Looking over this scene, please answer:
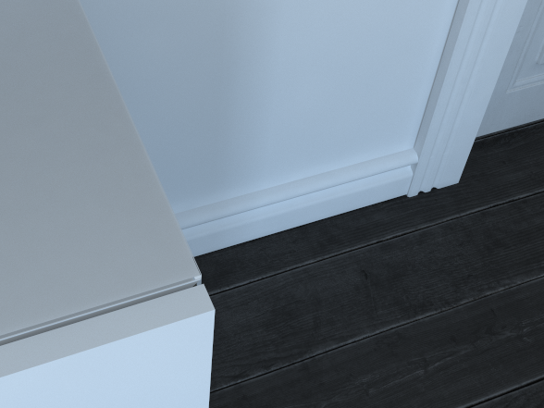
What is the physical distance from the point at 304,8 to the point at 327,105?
9.1 inches

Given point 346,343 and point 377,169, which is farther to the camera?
point 377,169

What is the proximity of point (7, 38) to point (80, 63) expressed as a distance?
0.94 meters

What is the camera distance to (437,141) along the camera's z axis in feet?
5.15

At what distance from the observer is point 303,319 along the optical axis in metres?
1.47

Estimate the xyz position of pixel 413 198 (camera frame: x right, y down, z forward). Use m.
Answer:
(0.28, -0.01, 1.67)

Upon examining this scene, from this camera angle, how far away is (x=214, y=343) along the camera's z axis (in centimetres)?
142

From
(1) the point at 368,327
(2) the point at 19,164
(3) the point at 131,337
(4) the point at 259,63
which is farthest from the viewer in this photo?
(2) the point at 19,164

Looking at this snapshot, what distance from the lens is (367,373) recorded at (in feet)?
4.63

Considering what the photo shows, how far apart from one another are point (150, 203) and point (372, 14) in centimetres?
939

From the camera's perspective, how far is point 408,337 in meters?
1.46

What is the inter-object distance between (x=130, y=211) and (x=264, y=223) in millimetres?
9047

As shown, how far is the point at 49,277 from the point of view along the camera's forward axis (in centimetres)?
993

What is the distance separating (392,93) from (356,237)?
12.0 inches

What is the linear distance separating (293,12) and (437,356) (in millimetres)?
649

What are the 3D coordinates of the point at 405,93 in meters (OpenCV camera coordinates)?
(0.24, -0.20, 1.46)

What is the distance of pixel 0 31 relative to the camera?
976cm

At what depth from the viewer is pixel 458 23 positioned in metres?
1.34

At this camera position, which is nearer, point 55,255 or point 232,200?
point 232,200

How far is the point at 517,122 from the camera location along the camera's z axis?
5.87ft

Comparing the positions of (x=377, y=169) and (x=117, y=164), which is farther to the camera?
(x=117, y=164)

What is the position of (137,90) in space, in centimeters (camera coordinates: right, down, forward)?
(-20, -17, 118)

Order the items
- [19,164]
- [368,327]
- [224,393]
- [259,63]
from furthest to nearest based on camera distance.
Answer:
[19,164] > [368,327] > [224,393] > [259,63]
